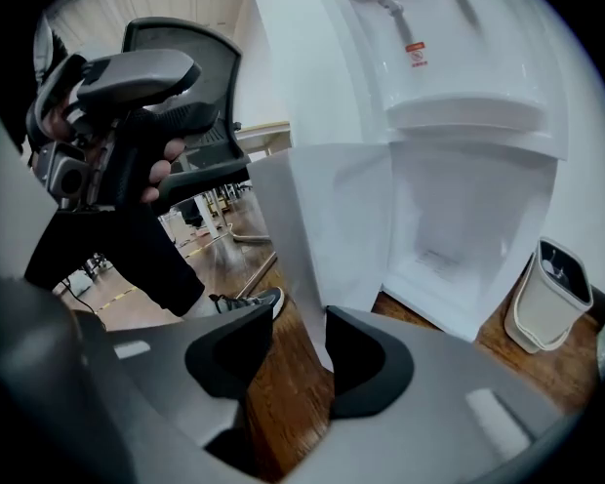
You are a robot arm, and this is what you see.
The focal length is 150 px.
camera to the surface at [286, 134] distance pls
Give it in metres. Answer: The camera is 1.317 metres from the surface at [286, 134].
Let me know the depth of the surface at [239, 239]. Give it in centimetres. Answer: About 95.3 centimetres.
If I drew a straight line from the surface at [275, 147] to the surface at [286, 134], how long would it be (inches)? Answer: Around 18.2 inches.
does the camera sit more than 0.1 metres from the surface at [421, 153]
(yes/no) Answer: yes
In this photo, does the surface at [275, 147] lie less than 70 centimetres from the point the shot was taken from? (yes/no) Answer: no
